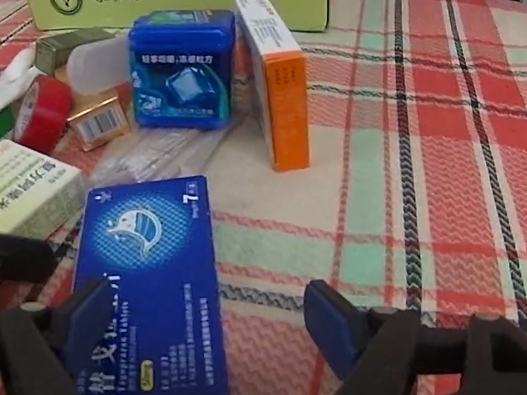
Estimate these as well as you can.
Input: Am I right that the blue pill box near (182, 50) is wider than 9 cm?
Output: No
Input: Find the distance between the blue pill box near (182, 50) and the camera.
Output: 23.5 cm
